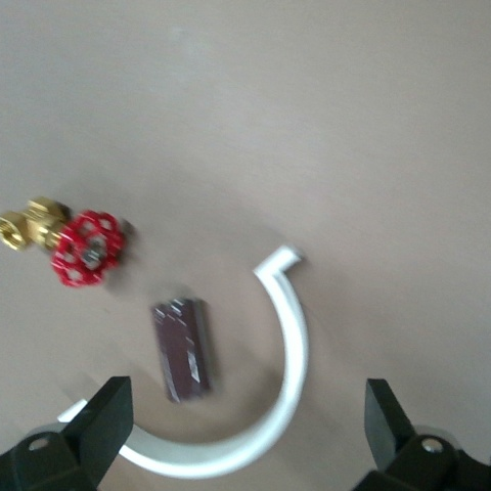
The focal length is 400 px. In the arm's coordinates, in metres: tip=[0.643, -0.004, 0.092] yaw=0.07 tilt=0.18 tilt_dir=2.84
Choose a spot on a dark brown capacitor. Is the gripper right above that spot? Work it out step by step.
Dark brown capacitor: pixel (178, 317)
Where the gripper would land: (282, 340)
Error right in the picture ~ -0.062 m
Error up in the picture ~ 0.019 m
Picture right, in the arm's axes = (cos(yaw), sin(yaw)) = (cos(0.07), sin(0.07)) = (0.998, 0.070)
Picture up, in the arm's axes = (-sin(yaw), cos(yaw)) = (-0.070, 0.998)
Move = error right * picture right + error up * picture up = -0.062 * (0.998, 0.070) + 0.019 * (-0.070, 0.998) = (-0.063, 0.015) m
New position = tip + move = (0.643, -0.004) + (-0.063, 0.015) = (0.580, 0.011) m
Length of the move = sqrt((-0.063)**2 + 0.015**2) = 0.065 m
Lined up (within 0.02 m)? 0.065 >= 0.02, so no
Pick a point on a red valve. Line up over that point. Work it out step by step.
Red valve: pixel (91, 242)
Where the gripper would land: (282, 340)
Error right in the picture ~ -0.114 m
Error up in the picture ~ 0.067 m
Picture right, in the arm's axes = (cos(yaw), sin(yaw)) = (cos(0.07), sin(0.07)) = (0.998, 0.070)
Picture up, in the arm's axes = (-sin(yaw), cos(yaw)) = (-0.070, 0.998)
Move = error right * picture right + error up * picture up = -0.114 * (0.998, 0.070) + 0.067 * (-0.070, 0.998) = (-0.118, 0.059) m
New position = tip + move = (0.643, -0.004) + (-0.118, 0.059) = (0.525, 0.055) m
Length of the move = sqrt((-0.118)**2 + 0.059**2) = 0.132 m
Lined up already (within 0.02 m)? 0.132 >= 0.02, so no
